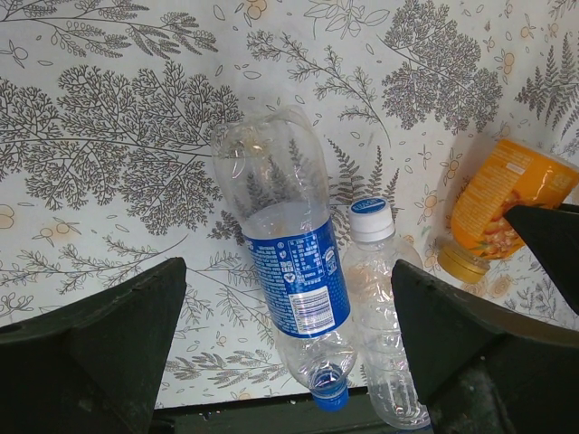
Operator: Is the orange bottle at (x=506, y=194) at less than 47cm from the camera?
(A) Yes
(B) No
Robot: A
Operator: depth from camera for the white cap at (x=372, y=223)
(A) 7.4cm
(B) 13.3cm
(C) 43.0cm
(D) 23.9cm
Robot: D
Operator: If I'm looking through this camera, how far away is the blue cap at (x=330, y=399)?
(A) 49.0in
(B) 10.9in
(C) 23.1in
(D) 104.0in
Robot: B
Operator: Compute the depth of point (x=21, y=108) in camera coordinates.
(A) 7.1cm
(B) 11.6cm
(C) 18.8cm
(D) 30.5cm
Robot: C
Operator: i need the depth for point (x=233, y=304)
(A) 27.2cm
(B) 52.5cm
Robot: A
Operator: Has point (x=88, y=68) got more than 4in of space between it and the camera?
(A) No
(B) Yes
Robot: B
